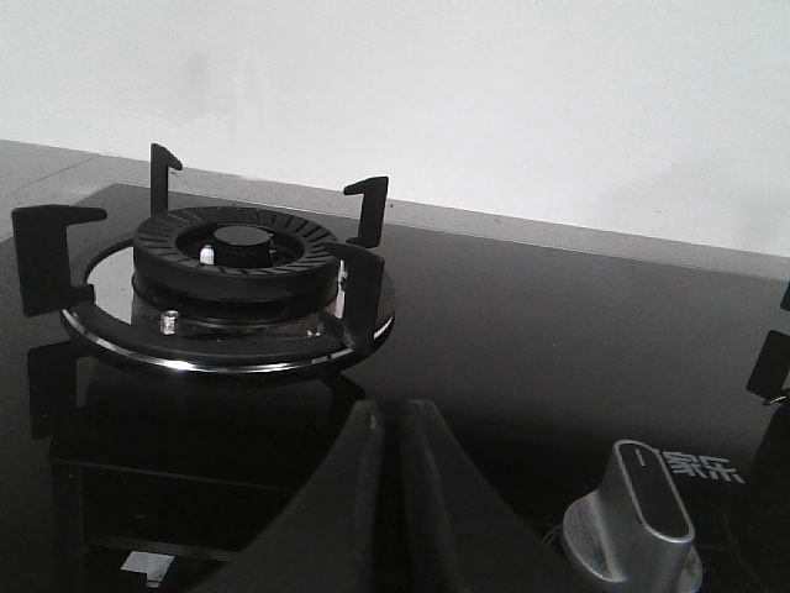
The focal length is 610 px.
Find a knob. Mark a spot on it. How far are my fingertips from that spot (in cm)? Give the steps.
Where the fingertips would meet: at (393, 445), depth ≈ 11.6 cm
Knob: at (636, 507), depth ≈ 17.7 cm
Ahead = object depth − fingertip depth = 17.7 − 11.6 = 6.1 cm
Right of the fingertips ≈ 7.0 cm
Down from the fingertips ≈ 3.5 cm
Straight-line distance = √(ahead² + right² + down²) = √(6.1² + 7.0² + 3.5²) = 9.9 cm
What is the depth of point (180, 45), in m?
0.556
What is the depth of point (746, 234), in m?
0.600
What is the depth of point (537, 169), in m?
0.584
